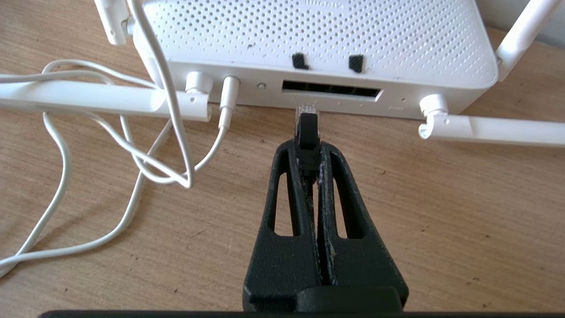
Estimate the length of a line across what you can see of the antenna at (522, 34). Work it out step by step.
True span: about 1.3 cm
Edge pixels: (511, 27), (532, 41)
Span in pixels = sqrt((532 - 511)^2 + (41 - 27)^2) = 25 px
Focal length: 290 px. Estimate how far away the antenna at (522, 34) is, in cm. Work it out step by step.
Distance = focal length * true span / span in pixels = 290 * 1.3 / 25 = 15.1 cm
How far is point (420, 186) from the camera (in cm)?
15.7
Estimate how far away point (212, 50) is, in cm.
13.7
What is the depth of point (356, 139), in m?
0.165
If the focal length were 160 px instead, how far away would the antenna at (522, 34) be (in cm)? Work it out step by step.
Distance = focal length * true span / span in pixels = 160 * 1.3 / 25 = 8.3 cm
